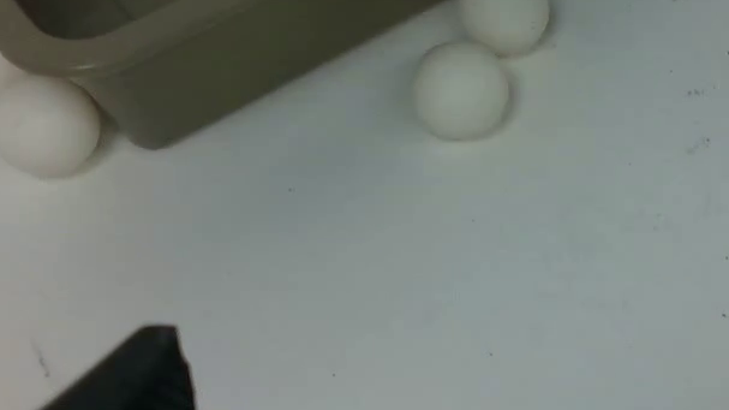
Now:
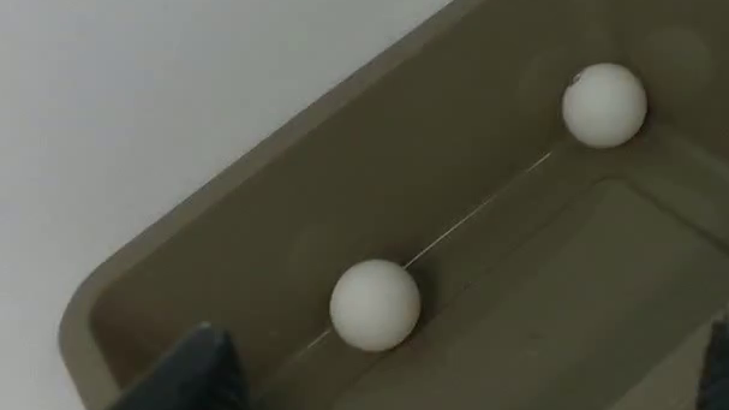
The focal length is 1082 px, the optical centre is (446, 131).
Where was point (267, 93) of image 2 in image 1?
out of view
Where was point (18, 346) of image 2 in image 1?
out of view
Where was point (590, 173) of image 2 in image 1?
out of view
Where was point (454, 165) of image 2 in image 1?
out of view
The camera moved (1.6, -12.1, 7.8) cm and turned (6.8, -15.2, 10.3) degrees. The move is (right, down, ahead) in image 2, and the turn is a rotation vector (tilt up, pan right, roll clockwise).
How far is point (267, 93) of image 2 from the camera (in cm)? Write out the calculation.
In image 1: out of view, so can't triangulate
Depth by eye ≈ 47.1 cm
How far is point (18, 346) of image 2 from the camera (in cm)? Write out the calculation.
In image 1: out of view, so can't triangulate
Depth by eye ≈ 46.0 cm
